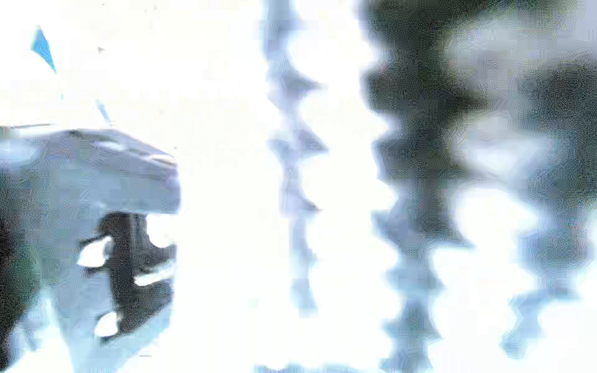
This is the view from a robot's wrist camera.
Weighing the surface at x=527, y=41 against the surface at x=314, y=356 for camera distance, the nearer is the surface at x=527, y=41.
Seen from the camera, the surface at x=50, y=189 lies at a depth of 0.046 metres.
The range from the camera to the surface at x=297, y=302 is 0.050 metres.
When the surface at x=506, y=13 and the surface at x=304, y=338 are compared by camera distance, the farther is the surface at x=304, y=338.
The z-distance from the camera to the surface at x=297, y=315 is 0.050 metres.
